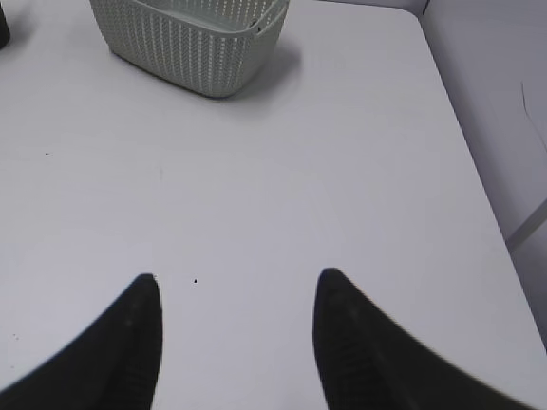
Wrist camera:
L/R of the basket at (x=206, y=46) w.r.t. gripper: left
fingertips to the basket at (x=206, y=46) along approach axis: 15.1 inches
